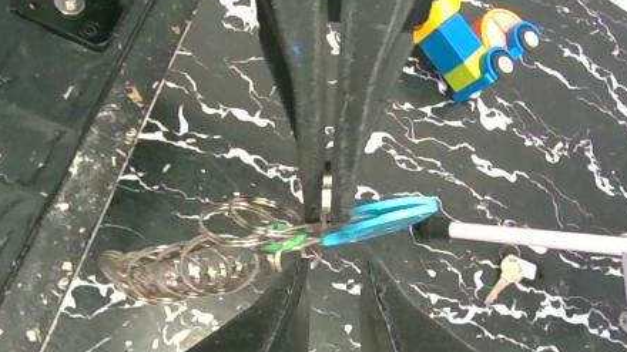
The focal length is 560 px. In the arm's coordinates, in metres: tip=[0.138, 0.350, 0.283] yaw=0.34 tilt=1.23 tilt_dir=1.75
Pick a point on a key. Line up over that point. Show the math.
Key: pixel (512, 267)
Going straight down, the gripper lands at: (175, 341)
Error right in the image ≈ 0.288 m
Error up in the image ≈ 0.075 m
Image right, in the arm's axes = (cos(yaw), sin(yaw)) = (cos(0.34), sin(0.34)) = (0.943, 0.333)
Image up, in the arm's axes = (-sin(yaw), cos(yaw)) = (-0.333, 0.943)
Move = error right · image right + error up · image up = 0.288 · (0.943, 0.333) + 0.075 · (-0.333, 0.943) = (0.247, 0.167) m
New position = tip + move = (0.138, 0.350) + (0.247, 0.167) = (0.385, 0.517) m
Distance to move = √(0.247² + 0.167²) = 0.298 m
Lined up before moving (within 0.02 m)? 0.298 ≥ 0.02, so no
